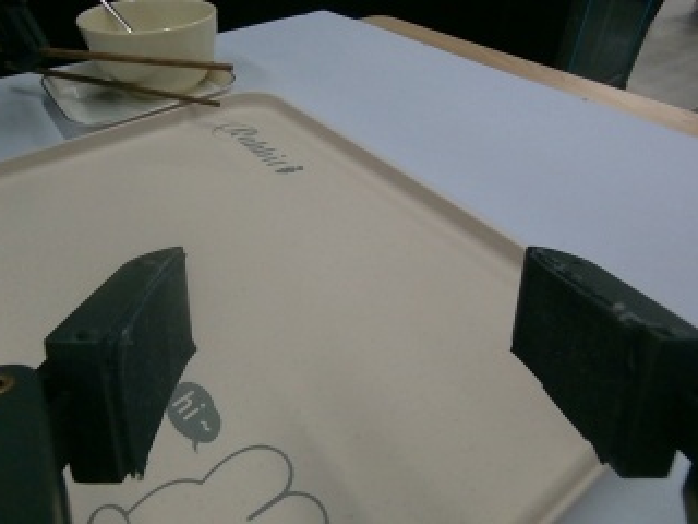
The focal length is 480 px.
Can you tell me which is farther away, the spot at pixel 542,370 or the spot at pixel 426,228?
Looks like the spot at pixel 426,228.
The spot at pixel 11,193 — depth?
The camera is 31.8 cm from the spot at pixel 11,193.
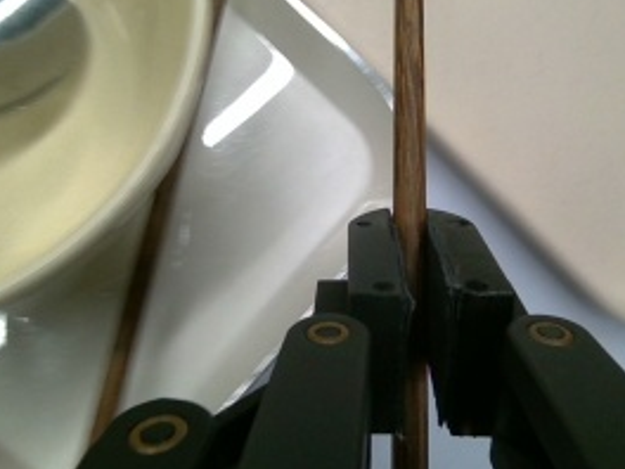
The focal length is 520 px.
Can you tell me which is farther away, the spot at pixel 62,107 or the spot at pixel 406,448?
Looks like the spot at pixel 62,107.
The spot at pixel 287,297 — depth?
The camera is 15.4 cm from the spot at pixel 287,297.
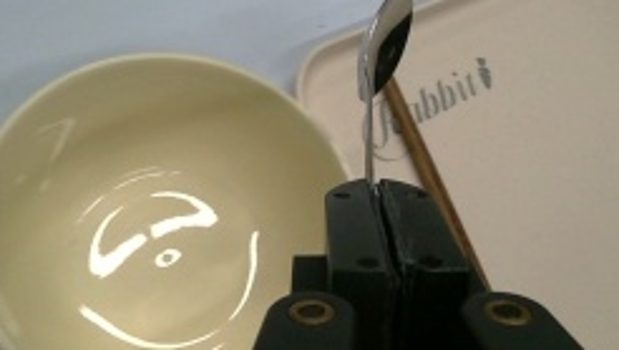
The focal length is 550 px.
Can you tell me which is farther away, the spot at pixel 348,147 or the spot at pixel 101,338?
Looks like the spot at pixel 348,147.
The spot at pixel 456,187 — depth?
The camera is 28.8 cm from the spot at pixel 456,187.
